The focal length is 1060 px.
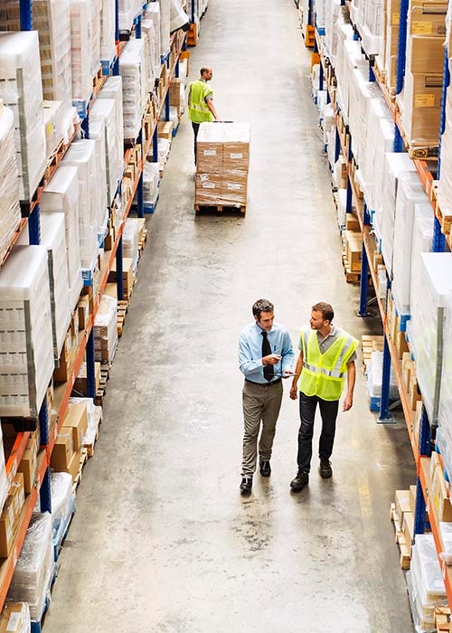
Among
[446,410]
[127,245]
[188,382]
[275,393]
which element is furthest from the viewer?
[127,245]

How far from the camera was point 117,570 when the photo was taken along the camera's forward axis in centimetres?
828

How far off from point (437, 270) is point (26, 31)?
121 inches

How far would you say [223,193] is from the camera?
15.8 metres

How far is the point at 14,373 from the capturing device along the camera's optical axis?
6523mm

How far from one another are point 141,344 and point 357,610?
16.6 ft

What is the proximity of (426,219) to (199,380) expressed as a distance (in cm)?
436

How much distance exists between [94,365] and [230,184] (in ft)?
20.0

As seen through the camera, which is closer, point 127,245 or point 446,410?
point 446,410

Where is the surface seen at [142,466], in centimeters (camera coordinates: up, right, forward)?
(-138, -77, 972)

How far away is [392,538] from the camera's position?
8.70 metres

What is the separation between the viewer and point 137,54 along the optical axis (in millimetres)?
12617

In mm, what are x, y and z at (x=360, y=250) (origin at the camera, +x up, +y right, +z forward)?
(837, 1691, 13305)

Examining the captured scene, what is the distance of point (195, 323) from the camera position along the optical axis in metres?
12.5

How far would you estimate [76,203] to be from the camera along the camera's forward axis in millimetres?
8242

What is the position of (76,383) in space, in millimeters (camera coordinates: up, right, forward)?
(-663, -1473, 10398)

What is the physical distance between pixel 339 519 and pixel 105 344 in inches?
134

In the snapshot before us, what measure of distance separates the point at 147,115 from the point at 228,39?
13087 mm

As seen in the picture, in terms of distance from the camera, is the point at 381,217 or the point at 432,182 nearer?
the point at 432,182

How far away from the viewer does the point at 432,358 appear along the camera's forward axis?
21.0ft

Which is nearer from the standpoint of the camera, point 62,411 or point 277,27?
point 62,411

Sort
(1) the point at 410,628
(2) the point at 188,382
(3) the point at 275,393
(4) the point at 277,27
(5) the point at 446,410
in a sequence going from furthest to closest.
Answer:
(4) the point at 277,27 > (2) the point at 188,382 > (3) the point at 275,393 > (1) the point at 410,628 > (5) the point at 446,410

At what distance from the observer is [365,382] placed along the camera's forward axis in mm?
11125
